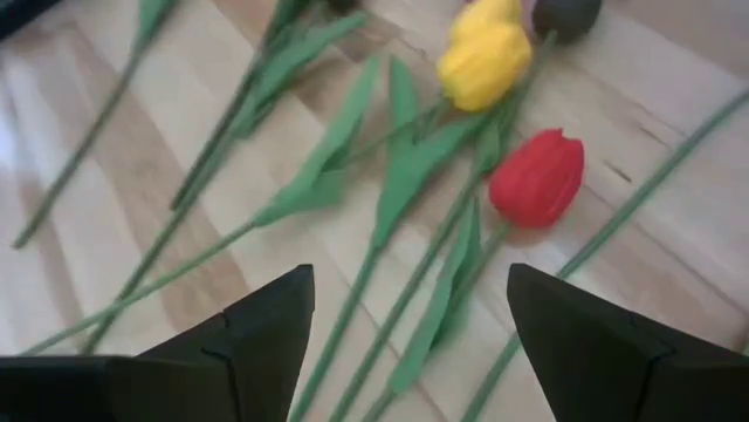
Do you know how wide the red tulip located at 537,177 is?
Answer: Just about 4.5 cm.
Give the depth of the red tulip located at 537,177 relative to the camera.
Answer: I'd say 16.0 cm.
